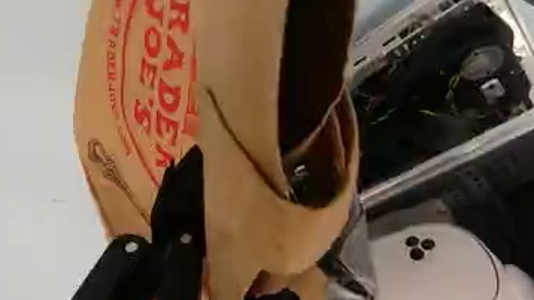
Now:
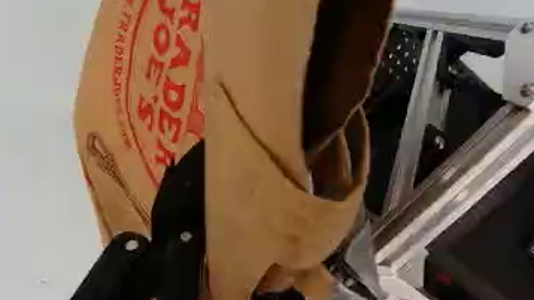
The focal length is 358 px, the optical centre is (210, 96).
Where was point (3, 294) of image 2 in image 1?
[10, 207]
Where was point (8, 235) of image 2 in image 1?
[12, 158]
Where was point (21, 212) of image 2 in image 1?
[27, 139]
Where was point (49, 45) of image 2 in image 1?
out of view
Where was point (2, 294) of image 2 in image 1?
[9, 207]
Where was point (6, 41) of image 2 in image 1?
out of view
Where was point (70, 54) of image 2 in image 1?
out of view
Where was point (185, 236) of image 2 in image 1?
on the gripper
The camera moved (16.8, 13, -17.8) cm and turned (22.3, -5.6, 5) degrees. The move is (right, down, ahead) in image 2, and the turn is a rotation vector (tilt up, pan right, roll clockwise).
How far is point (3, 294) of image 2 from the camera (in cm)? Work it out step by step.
Match in image 1: (10, 207)
Lens distortion: small
Without the rotation = (10, 207) rotated by (-22.3, 5.6, -5) degrees = (31, 400)
Parallax in y = 400 - 294 = 106 px
Pixels from centre = 400 - 96 = 304 px
Depth = (focal length · move down - pixels from centre · move ahead) / parallax = (358 · 13 - 304 · (-17.8)) / 106 = (4654 - (-5411.2)) / 106 = 10065.2 / 106 = 95.0 cm
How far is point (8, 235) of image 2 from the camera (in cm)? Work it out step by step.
Match in image 1: (12, 158)
Lens distortion: small
Without the rotation = (12, 158) rotated by (-22.3, 5.6, -5) degrees = (40, 332)
Parallax in y = 332 - 235 = 97 px
Pixels from centre = 332 - 96 = 236 px
Depth = (focal length · move down - pixels from centre · move ahead) / parallax = (358 · 13 - 236 · (-17.8)) / 97 = (4654 - (-4200.8)) / 97 = 8854.8 / 97 = 91.3 cm
